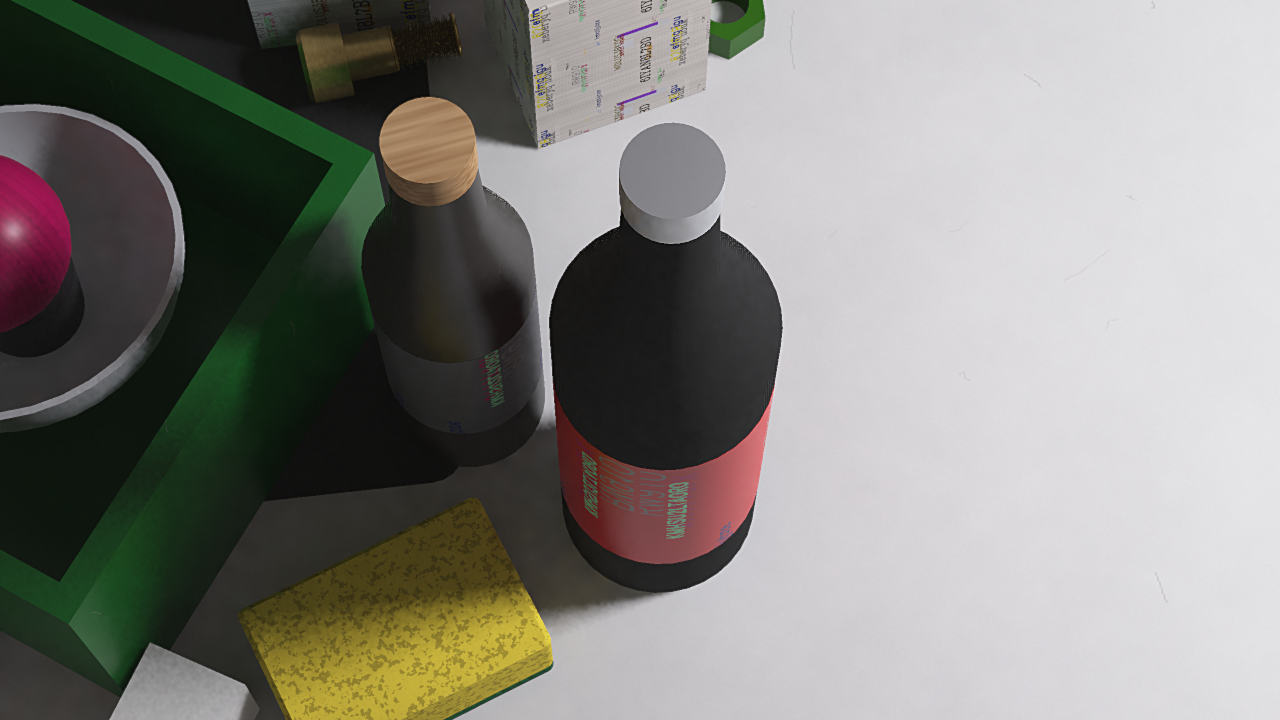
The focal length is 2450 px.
Camera-to-sponge seen at [403, 627] range?
a: 90.8 centimetres
b: 45.3 centimetres
a
Given the bottle seen at [663, 373] and the bolt seen at [369, 53], return the one closer to the camera.
a: the bottle
b: the bolt
a
ok so point [674, 140] and point [923, 685], which one is further away from the camera in this shot
a: point [923, 685]
b: point [674, 140]
a
What depth does the camera see point [793, 161] at?
a: 102.3 centimetres
b: 149.9 centimetres
c: 219.6 centimetres
a
Say the depth of point [824, 437].
a: 412.3 centimetres
b: 97.9 centimetres
c: 200.9 centimetres
b
Is point [57, 441] out past 40 centimetres from the camera?
a: No
b: Yes
b
distance from camera to point [334, 378]?
a: 203.9 centimetres
b: 426.3 centimetres
c: 46.6 centimetres
d: 97.5 centimetres
d
